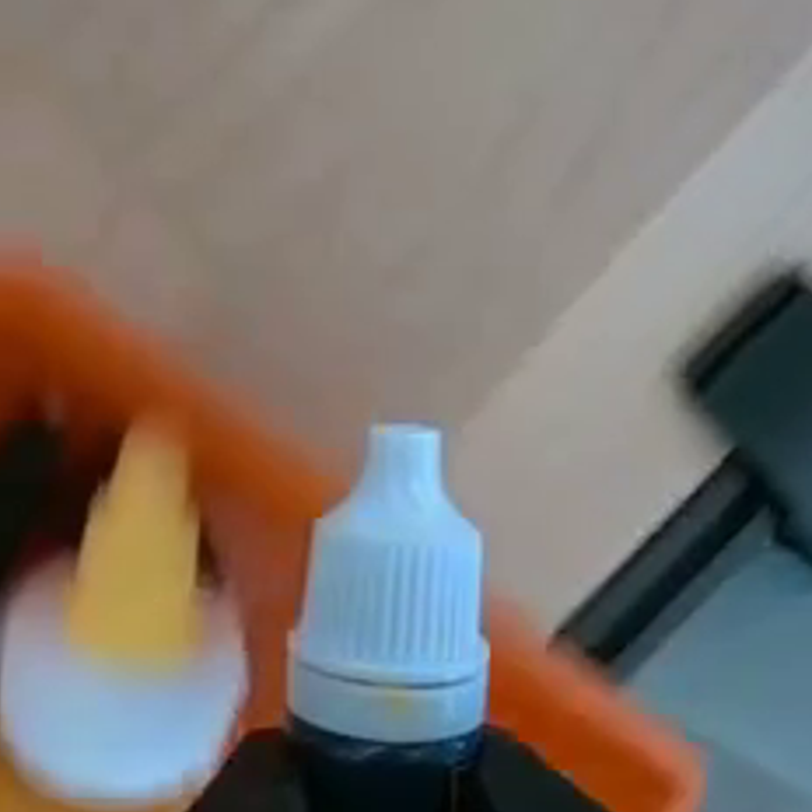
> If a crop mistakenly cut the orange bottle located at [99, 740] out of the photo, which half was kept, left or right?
right
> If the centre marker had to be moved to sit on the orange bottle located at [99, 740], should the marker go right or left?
left
